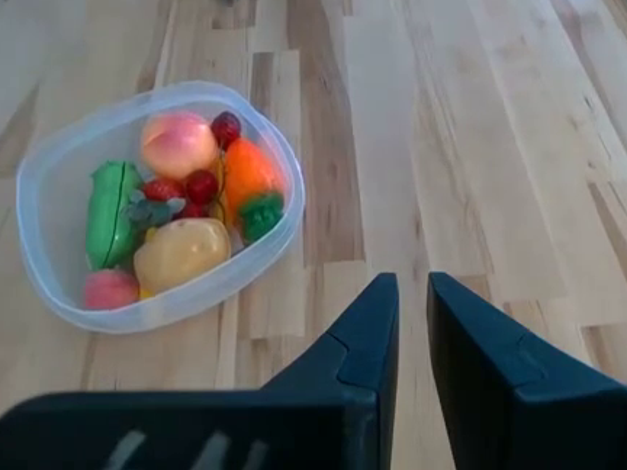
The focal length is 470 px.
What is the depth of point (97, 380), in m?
0.28
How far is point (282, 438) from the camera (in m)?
0.04
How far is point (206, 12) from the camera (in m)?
0.49
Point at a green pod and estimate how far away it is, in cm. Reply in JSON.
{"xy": [113, 237], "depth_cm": 30.6}
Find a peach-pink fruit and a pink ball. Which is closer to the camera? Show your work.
Peach-pink fruit: pixel (179, 142), depth ≈ 33.2 cm
Pink ball: pixel (111, 287), depth ≈ 28.6 cm
Comparison: 28.6 < 33.2
Answer: pink ball
